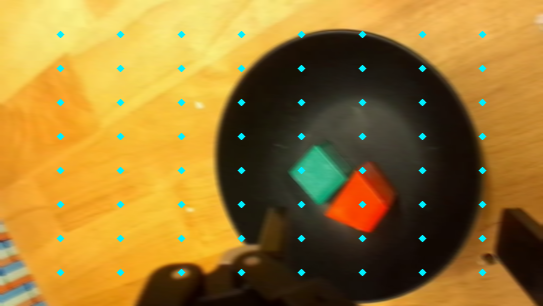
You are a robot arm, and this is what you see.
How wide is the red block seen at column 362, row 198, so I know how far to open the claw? 3.3 centimetres
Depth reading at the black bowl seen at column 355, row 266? 28.1 centimetres
